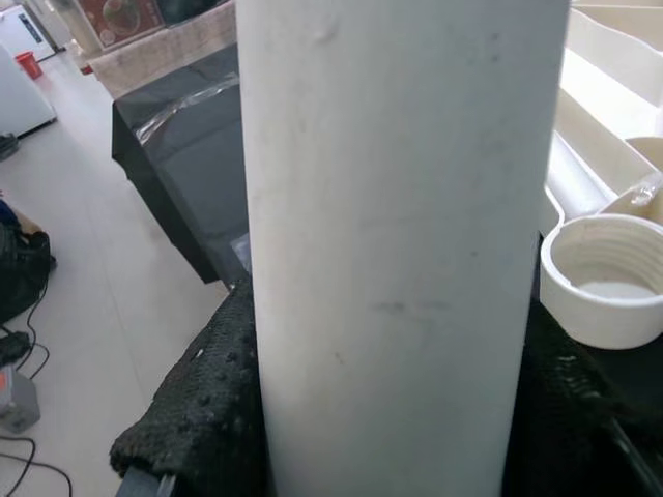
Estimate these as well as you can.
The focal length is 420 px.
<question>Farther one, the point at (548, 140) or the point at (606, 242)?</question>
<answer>the point at (606, 242)</answer>
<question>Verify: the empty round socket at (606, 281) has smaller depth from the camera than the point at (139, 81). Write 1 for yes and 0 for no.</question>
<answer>1</answer>
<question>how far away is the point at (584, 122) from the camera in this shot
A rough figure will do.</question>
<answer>about 28 centimetres</answer>
